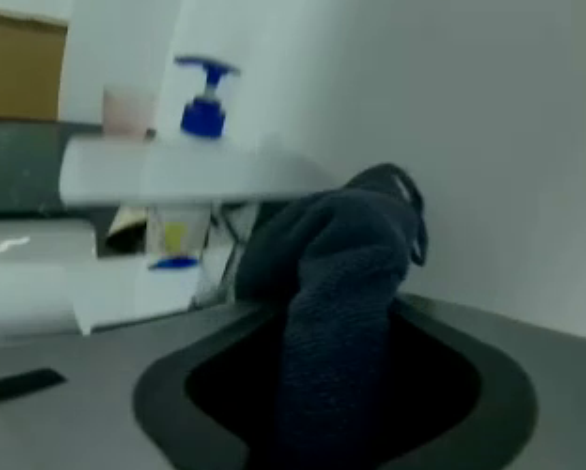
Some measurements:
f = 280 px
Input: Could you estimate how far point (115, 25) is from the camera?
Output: 15.7in
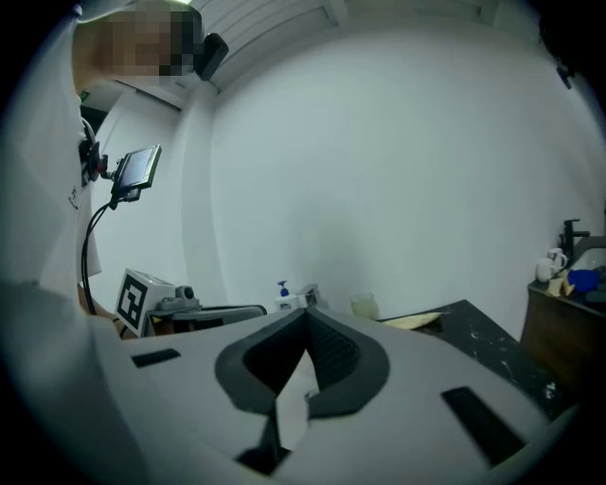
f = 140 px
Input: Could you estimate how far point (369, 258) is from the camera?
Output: 17.9in
